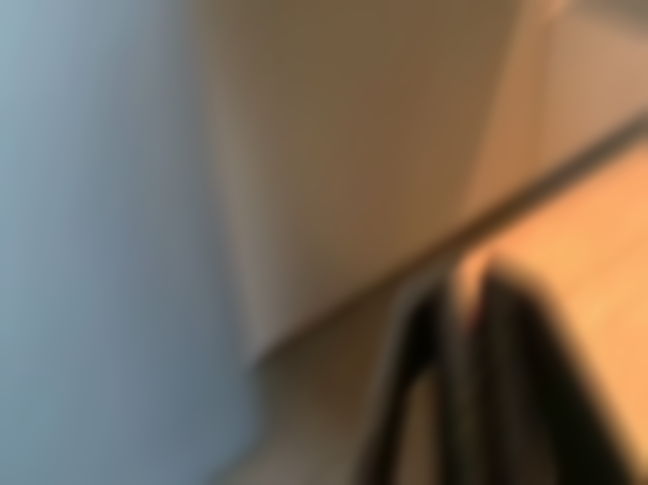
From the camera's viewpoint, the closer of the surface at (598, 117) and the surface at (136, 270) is the surface at (136, 270).
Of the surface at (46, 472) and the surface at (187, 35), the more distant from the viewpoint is the surface at (46, 472).
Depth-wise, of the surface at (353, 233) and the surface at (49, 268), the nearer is the surface at (49, 268).
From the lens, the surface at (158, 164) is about 99cm away.
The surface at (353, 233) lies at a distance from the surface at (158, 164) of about 44cm.
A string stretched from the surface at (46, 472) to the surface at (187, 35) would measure 52cm.
